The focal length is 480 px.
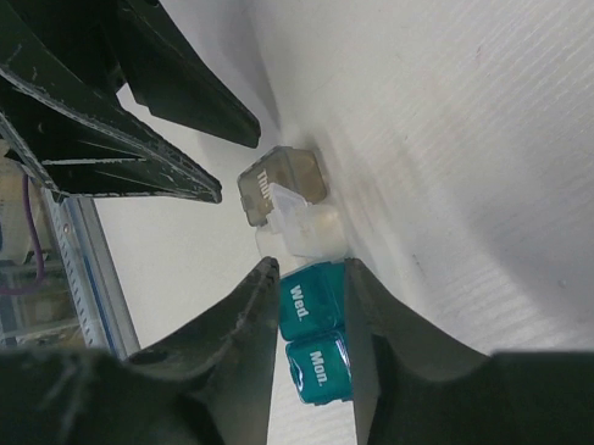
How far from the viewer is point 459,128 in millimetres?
177

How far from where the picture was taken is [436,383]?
0.04m

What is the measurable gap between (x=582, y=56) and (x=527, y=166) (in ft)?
0.12

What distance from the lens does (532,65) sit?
6.12 inches

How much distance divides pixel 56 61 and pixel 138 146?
43 mm

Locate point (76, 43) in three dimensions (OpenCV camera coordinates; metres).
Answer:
(-0.100, -0.081, 0.216)

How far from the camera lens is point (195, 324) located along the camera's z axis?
0.09 metres

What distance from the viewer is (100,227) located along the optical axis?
1.450 feet

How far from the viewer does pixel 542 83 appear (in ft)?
0.50

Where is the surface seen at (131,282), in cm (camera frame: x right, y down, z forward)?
(-13.6, 4.9, 39.6)

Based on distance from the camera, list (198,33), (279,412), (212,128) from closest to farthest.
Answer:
(212,128) → (279,412) → (198,33)

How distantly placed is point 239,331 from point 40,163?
0.548ft

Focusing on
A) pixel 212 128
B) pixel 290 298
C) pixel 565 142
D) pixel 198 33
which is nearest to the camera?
pixel 565 142

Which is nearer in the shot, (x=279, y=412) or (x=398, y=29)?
(x=398, y=29)

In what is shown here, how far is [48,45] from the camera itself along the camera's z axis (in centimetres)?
20.4

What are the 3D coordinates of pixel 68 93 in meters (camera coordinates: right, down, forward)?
(-0.088, -0.050, 0.184)

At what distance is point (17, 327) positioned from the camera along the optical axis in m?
0.76

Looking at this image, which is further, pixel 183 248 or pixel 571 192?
pixel 183 248

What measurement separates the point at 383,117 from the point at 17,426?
0.616 feet

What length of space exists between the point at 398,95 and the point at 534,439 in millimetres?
180

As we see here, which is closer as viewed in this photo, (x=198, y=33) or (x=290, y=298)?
(x=290, y=298)

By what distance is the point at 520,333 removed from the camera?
0.17 m

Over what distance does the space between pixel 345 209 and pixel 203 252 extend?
0.419 ft
